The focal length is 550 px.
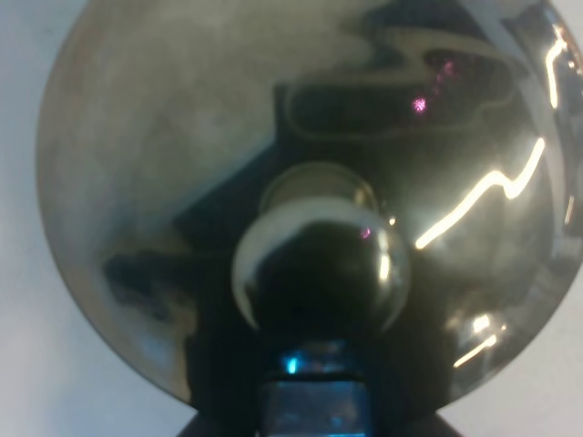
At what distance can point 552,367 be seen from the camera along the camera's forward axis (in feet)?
0.749

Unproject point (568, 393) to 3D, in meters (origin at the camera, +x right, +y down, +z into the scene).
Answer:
(0.115, 0.073, 0.230)

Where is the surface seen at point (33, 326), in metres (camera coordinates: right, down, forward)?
(-0.103, 0.044, 0.223)

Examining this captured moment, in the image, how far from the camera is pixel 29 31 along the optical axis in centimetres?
19.0

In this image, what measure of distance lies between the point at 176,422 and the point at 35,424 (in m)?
0.061

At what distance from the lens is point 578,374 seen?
228 mm

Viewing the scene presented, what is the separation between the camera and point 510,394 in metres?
0.233

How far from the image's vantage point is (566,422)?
0.233 metres

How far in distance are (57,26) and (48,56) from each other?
11 mm

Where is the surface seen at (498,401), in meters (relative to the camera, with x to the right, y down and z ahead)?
(0.087, 0.078, 0.234)

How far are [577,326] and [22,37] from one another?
23.1 cm

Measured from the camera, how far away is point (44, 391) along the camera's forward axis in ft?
0.769

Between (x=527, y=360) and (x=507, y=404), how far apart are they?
0.022m

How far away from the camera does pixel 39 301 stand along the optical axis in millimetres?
220

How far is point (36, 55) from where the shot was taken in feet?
0.629

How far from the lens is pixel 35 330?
0.735 ft
